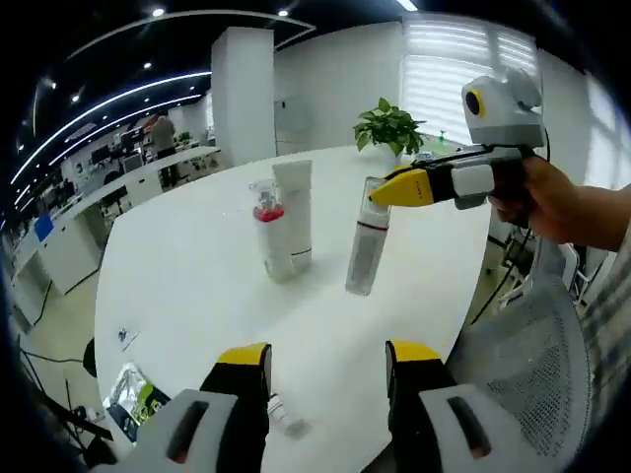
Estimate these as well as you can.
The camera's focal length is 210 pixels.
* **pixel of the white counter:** x=187, y=266
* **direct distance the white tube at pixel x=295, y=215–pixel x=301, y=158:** 93.9 cm
